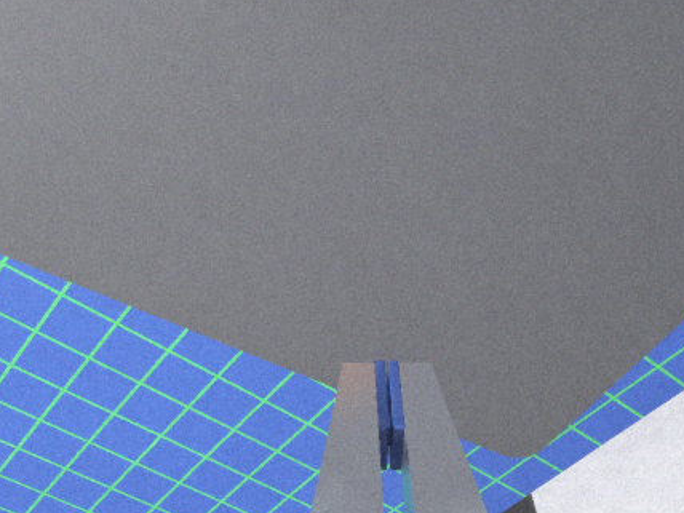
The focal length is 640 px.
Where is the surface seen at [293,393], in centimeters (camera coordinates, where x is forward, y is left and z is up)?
(35.5, 2.7, -7.5)

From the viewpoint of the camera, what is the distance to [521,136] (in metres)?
0.265

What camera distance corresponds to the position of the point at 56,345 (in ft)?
1.098

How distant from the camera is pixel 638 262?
0.992ft

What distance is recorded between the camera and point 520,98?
255 millimetres

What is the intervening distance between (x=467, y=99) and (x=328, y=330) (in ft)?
0.448

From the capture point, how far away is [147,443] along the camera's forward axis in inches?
14.90

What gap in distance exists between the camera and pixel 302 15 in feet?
0.772

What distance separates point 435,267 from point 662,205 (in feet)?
0.345

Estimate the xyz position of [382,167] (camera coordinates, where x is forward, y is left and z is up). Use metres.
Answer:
(0.273, -0.018, 0.039)

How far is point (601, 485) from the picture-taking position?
1756 millimetres

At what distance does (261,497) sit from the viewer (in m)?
0.408

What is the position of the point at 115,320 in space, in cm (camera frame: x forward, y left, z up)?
(32.5, 11.4, -3.2)

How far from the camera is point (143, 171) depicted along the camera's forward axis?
27.4 cm
